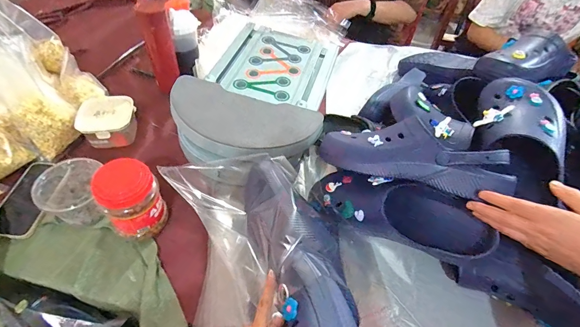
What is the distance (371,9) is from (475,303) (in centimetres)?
94.6

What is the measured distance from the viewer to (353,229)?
1.775 ft

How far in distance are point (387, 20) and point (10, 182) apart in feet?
3.877

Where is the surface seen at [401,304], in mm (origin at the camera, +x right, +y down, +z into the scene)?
(185, 234, 511)

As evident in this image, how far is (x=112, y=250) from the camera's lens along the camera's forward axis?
1.728 ft

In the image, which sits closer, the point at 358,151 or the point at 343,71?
the point at 358,151

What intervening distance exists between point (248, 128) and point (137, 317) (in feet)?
1.210

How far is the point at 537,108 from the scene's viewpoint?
1.671ft

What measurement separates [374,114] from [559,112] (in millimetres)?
312

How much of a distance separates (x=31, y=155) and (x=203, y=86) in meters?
0.364

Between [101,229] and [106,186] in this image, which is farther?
[101,229]

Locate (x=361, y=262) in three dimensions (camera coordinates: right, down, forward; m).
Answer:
(0.129, 0.178, 0.548)

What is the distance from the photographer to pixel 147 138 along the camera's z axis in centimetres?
70.4

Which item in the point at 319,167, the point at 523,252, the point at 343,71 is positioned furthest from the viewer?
the point at 343,71

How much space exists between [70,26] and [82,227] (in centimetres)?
81.9

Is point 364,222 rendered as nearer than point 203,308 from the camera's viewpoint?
No

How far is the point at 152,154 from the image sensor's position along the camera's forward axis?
0.687 metres

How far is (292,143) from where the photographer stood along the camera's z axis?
1.934ft

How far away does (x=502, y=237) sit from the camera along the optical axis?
17.91 inches

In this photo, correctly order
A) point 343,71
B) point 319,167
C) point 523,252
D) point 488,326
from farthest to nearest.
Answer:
point 343,71, point 319,167, point 488,326, point 523,252

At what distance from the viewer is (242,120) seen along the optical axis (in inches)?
23.89

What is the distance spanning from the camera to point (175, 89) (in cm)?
63.7

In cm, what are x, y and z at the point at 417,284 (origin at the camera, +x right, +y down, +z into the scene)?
(22.2, 21.1, 53.4)
